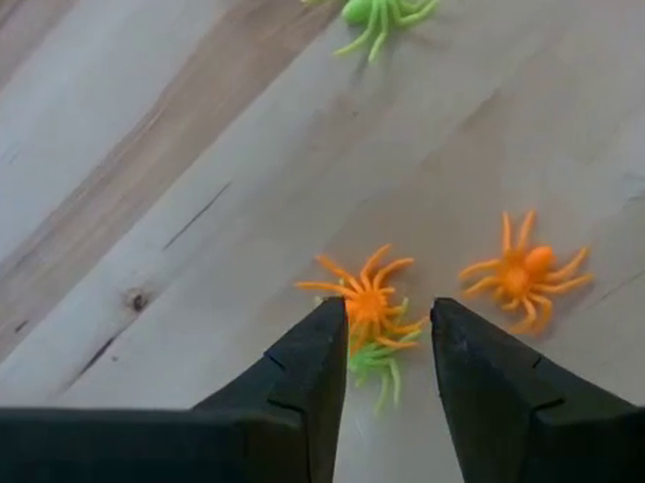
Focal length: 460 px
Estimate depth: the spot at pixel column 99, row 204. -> About 5.3 inches
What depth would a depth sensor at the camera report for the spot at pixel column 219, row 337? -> About 5.2 inches
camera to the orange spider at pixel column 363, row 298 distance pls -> About 4.8 inches
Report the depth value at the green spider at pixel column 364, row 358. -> About 4.9 inches
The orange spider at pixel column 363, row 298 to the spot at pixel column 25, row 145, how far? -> About 4.2 inches
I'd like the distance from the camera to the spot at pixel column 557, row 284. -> About 4.5 inches
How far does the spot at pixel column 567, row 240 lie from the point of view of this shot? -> About 4.4 inches
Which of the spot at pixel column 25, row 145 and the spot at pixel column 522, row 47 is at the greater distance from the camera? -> The spot at pixel column 25, row 145
